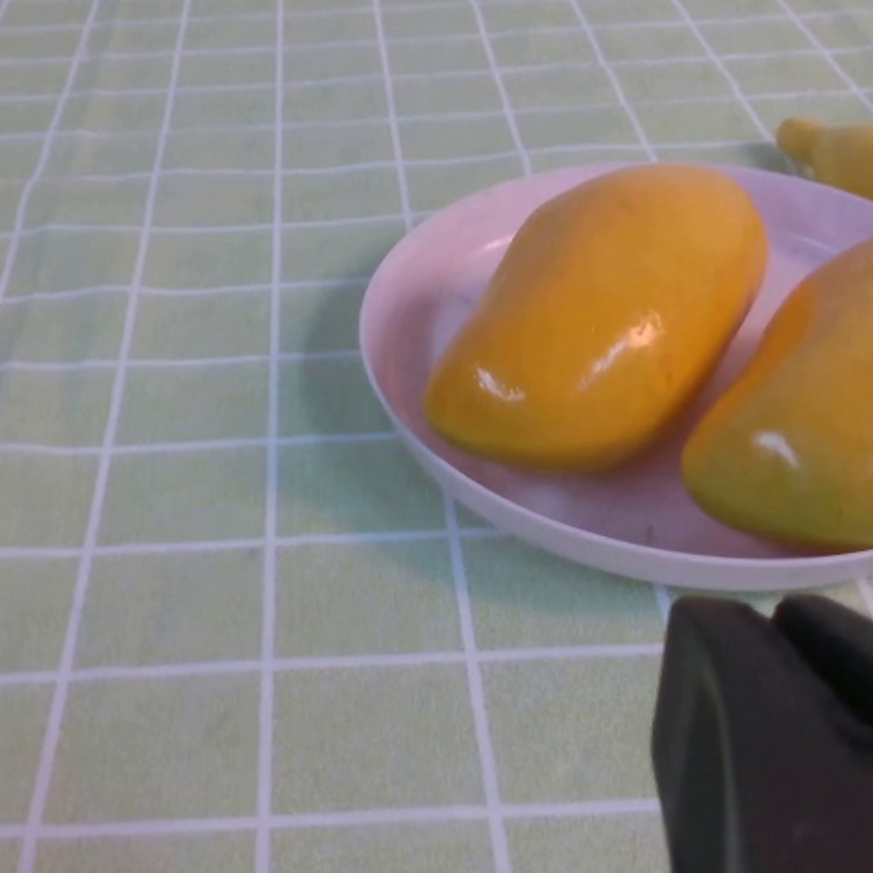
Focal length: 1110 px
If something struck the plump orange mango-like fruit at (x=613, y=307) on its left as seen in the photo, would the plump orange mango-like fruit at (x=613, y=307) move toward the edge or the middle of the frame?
the edge
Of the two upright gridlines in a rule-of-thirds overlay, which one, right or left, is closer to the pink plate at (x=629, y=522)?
right
